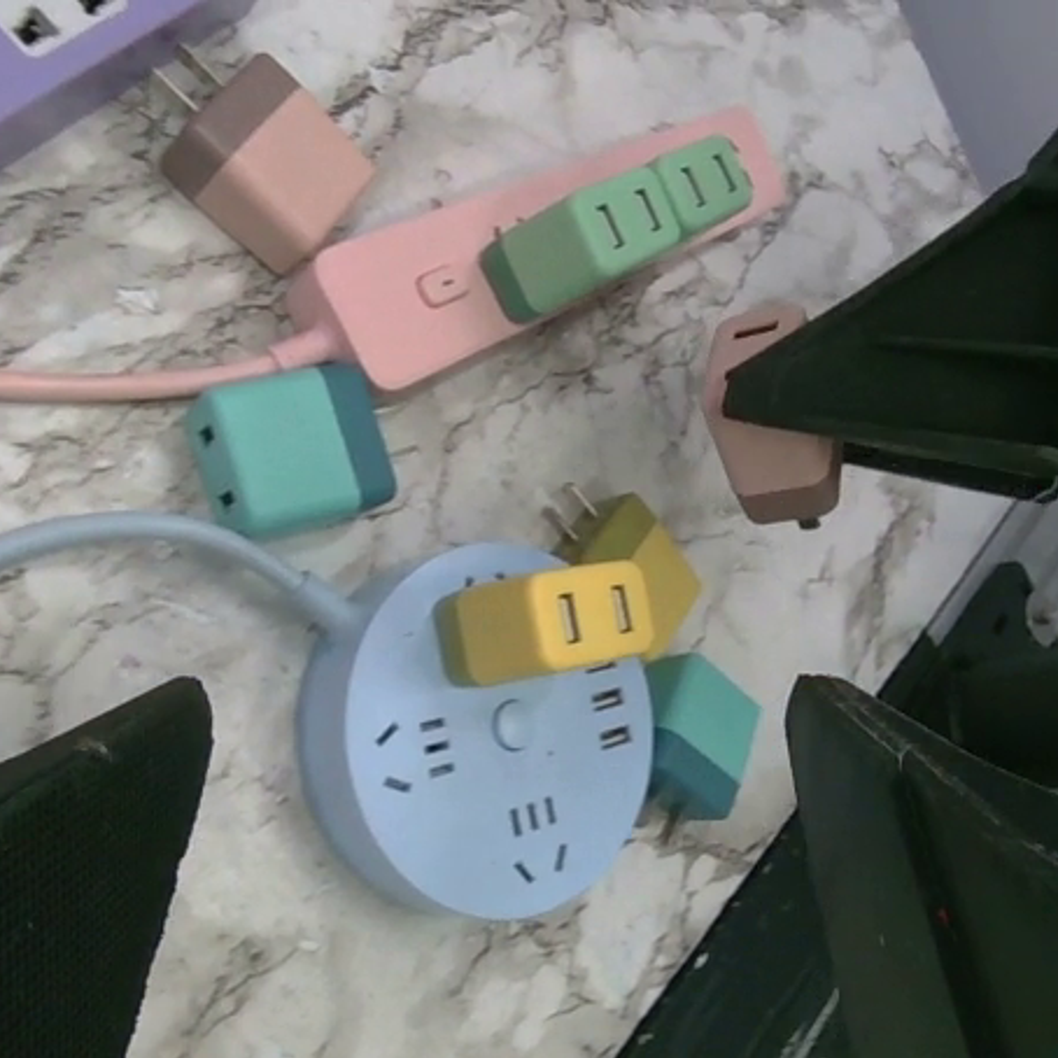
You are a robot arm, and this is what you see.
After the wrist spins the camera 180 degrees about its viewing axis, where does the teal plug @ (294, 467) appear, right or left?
Right
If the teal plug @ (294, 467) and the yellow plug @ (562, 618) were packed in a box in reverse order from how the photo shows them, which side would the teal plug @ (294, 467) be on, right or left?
Right
